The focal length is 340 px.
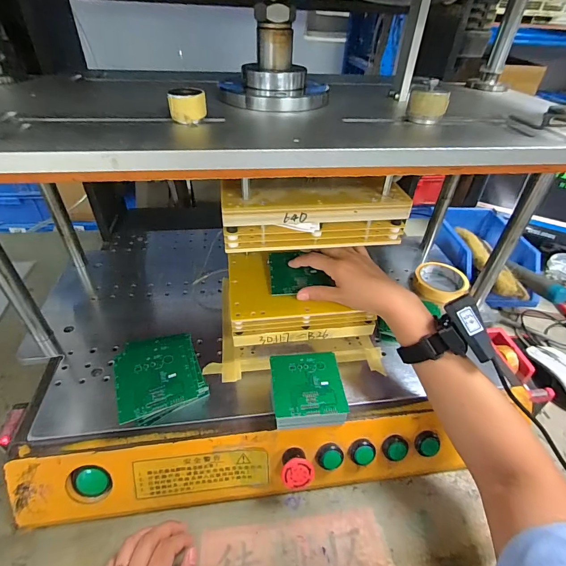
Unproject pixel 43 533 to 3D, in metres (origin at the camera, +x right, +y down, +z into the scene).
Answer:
(-0.270, 0.283, 0.383)

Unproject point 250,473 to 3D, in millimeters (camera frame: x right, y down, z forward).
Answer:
(-39, 228, 407)

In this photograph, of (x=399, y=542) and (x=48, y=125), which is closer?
(x=48, y=125)

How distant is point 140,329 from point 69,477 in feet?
0.676

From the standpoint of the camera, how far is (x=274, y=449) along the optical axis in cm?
40.7

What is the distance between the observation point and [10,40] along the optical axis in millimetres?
488

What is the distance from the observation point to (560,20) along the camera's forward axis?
4.446ft

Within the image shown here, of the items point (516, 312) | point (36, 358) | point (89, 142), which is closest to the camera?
point (89, 142)

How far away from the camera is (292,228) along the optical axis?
35.2 centimetres

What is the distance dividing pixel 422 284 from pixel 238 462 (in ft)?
1.344

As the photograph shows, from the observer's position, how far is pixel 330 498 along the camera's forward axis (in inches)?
16.69

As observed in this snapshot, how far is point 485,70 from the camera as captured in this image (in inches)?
20.32

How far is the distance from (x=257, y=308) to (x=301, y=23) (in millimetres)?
1633

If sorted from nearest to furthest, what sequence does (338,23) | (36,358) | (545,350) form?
(36,358), (545,350), (338,23)

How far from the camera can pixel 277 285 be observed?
460mm

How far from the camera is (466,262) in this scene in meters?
0.659

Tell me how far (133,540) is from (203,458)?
9.7cm

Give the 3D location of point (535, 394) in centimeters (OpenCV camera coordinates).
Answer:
(35.2, 15.5, 47.4)

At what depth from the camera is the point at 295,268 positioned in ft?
1.548

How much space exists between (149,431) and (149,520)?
10.5 cm

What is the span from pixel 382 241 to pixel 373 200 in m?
0.058

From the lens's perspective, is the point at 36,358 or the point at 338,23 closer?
the point at 36,358

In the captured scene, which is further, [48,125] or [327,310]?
[327,310]
